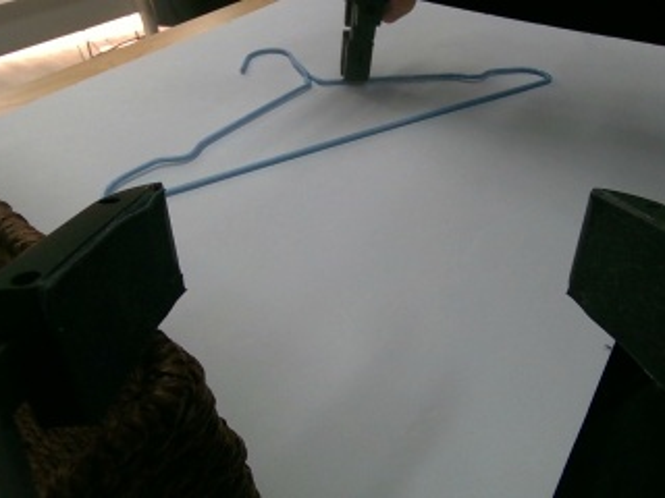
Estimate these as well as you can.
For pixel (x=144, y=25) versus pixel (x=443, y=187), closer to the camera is pixel (x=443, y=187).
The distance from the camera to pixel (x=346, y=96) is 408 mm.
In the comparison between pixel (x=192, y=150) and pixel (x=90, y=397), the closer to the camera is pixel (x=90, y=397).
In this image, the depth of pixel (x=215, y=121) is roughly 386 mm.
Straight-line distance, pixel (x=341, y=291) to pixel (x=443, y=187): 116 mm.
